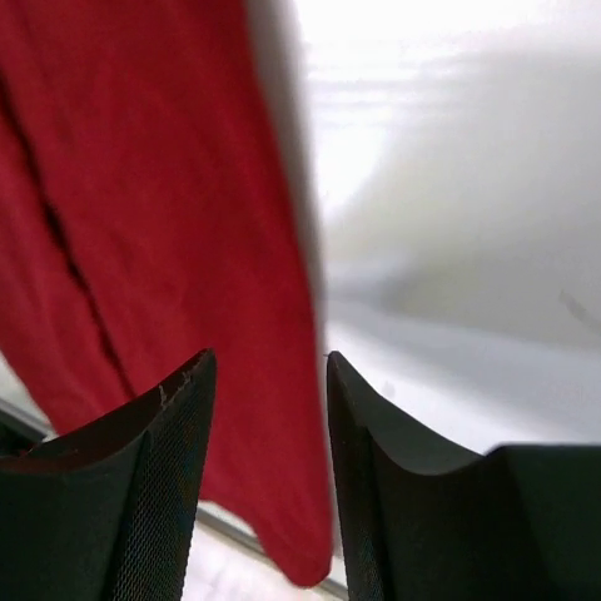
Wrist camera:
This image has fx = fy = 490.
**Question:** Please report the left/right offset of the cloth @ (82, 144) from the gripper.
**Answer:** It comes to 0.073 metres to the left.

**Question:** How far ahead of your fingertips is the cloth, counting only the way the gripper faces?
**Answer:** It's 0.080 metres.

